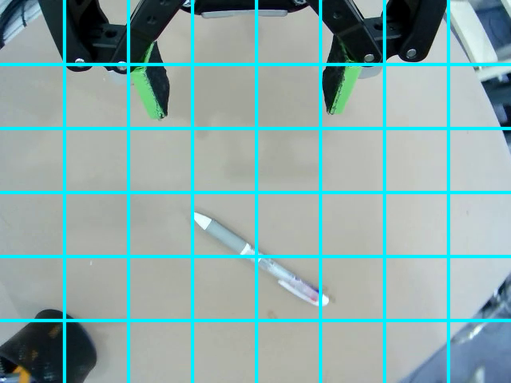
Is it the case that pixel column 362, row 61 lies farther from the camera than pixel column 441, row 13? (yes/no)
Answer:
yes
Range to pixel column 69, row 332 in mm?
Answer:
Close to 201 mm.
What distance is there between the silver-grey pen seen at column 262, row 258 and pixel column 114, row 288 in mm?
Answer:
Looks like 135 mm.
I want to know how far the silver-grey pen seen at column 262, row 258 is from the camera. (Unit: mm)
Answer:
Somewhere near 233 mm.
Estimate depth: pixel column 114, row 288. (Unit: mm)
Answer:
226 mm, roughly.
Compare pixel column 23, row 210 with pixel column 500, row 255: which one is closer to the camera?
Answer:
Pixel column 23, row 210 sits closer.
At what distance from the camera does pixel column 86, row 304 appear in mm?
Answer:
Depth: 222 mm.
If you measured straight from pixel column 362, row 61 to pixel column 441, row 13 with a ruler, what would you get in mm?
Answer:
36 mm or so.
